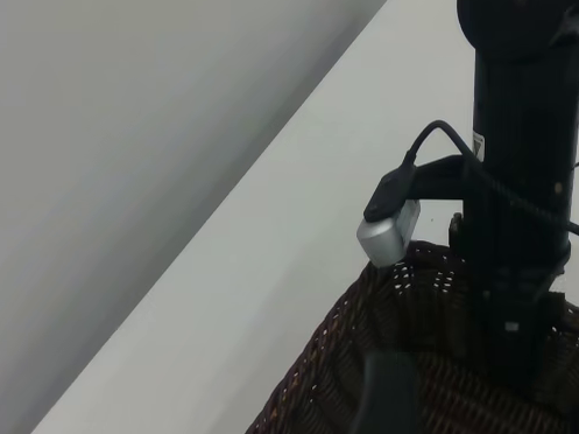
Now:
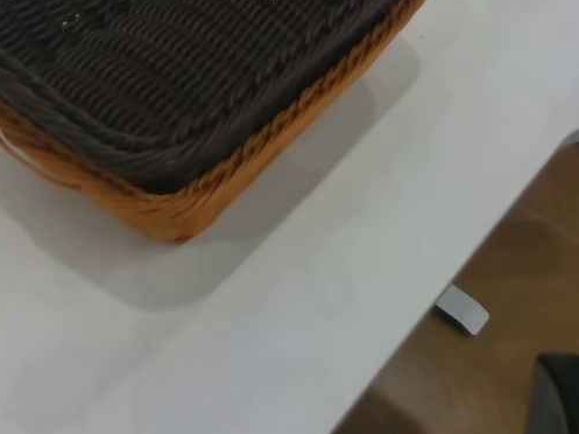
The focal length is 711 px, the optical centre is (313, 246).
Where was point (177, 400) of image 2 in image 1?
out of view
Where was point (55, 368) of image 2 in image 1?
out of view
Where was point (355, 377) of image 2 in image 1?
out of view
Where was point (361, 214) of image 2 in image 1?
out of view
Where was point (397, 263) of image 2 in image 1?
out of view
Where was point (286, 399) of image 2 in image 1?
out of view
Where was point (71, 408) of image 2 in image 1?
out of view
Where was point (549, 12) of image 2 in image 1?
out of view
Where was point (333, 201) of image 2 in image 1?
out of view
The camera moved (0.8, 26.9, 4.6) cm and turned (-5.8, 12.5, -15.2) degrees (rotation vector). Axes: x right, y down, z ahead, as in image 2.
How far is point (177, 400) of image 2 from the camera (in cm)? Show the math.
Same point in image 1: out of view, so can't triangulate
Depth: about 42.2 cm
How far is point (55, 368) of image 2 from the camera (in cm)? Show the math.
Same point in image 1: out of view, so can't triangulate
Depth: about 43.2 cm
